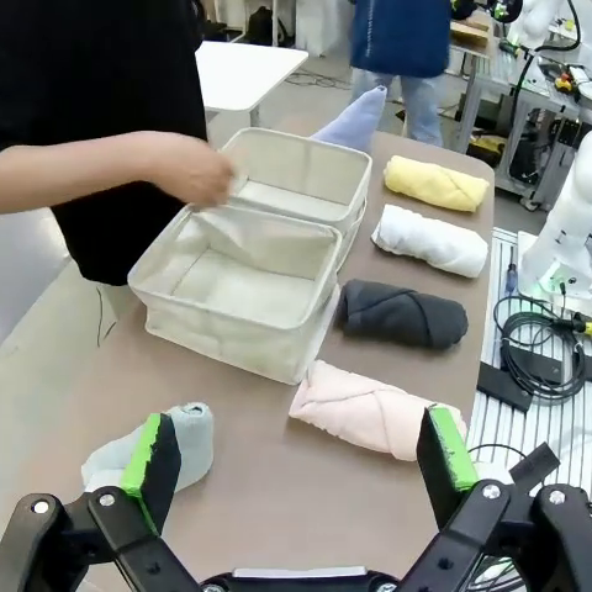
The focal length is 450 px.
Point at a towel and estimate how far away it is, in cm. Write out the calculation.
Location: (360, 410)
Endpoints: (368, 448), (390, 385)
Size in pixels = √((390 - 368)² + (448 - 385)²) = 67 px
Real size ≈ 9.1 cm
Depth = focal length · real size / size in pixels = 450 · 9.1 / 67 = 61.1 cm
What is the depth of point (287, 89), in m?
3.56
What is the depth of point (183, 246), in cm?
77.2
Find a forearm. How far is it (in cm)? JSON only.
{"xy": [26, 178], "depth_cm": 47.4}
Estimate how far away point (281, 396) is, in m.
0.65
